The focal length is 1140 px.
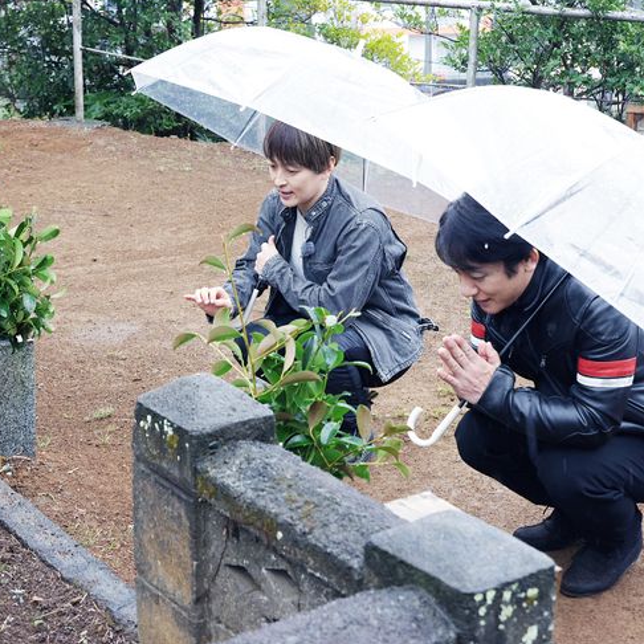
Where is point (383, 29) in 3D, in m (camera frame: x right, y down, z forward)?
(0.64, -3.02, 11.81)

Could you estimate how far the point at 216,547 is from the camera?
7.92 feet

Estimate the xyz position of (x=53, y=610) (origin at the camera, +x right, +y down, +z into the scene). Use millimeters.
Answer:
(-760, 816, 3218)

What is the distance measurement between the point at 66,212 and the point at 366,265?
456 cm

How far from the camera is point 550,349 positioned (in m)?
3.27

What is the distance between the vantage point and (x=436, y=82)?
35.2 ft

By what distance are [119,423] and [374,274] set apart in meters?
1.44

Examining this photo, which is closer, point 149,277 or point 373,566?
point 373,566

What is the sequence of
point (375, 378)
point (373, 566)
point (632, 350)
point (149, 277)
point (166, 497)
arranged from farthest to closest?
point (149, 277) > point (375, 378) > point (632, 350) > point (166, 497) > point (373, 566)

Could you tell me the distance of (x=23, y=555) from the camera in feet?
11.5

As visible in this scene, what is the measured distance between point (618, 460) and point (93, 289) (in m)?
3.86

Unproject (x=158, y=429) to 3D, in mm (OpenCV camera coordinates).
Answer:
(-356, 235, 2480)

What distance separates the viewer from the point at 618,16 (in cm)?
838

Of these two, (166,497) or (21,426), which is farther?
(21,426)

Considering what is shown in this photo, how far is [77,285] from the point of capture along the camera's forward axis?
652cm

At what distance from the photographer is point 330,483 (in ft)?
7.34

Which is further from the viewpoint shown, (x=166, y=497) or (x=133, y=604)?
(x=133, y=604)

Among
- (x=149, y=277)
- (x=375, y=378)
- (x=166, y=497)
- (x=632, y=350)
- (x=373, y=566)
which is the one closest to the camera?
(x=373, y=566)

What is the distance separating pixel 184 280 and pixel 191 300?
2.89 meters

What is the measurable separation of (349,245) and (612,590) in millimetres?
1402

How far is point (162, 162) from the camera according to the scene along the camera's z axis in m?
9.28

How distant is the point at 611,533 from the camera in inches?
137

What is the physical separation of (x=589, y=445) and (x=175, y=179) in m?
6.03
